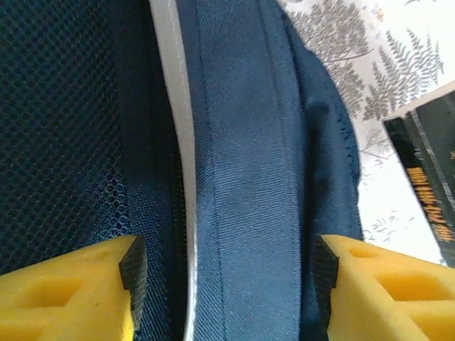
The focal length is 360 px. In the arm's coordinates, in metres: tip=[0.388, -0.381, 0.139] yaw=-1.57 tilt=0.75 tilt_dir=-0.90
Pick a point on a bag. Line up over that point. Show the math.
Bag: at (124, 85)
Going straight down, the gripper lands at: (187, 230)
Gap right in the image: about -0.018 m
Gap up in the image: about 0.045 m
Image right, in the arm's axes = (cos(yaw), sin(yaw)) = (cos(-1.57), sin(-1.57)) = (0.001, -1.000)
Image up, in the arm's axes = (-sin(yaw), cos(yaw)) = (1.000, 0.001)
Move = gap right * image right + gap up * image up = -0.018 * (0.001, -1.000) + 0.045 * (1.000, 0.001) = (0.045, 0.018) m
New position = tip + move = (0.388, -0.381) + (0.045, 0.018) = (0.433, -0.363) m
Distance to move = sqrt(0.045^2 + 0.018^2) = 0.048 m
Lined up to begin with (within 0.02 m)? 0.048 >= 0.02, so no
